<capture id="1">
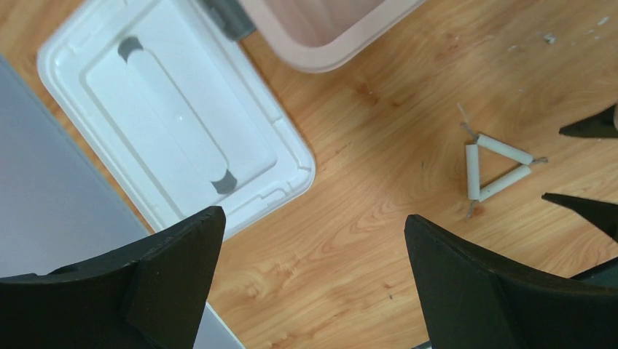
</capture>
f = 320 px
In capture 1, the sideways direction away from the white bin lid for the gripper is right.
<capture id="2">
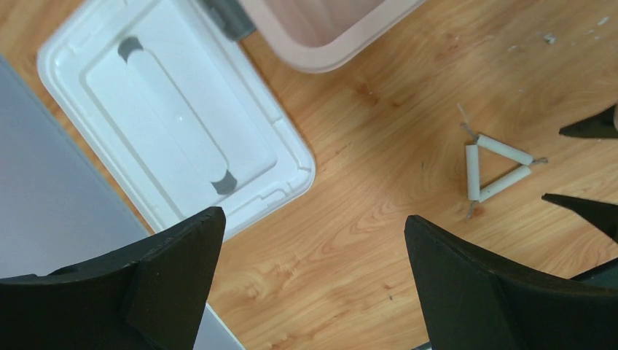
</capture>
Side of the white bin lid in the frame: left.
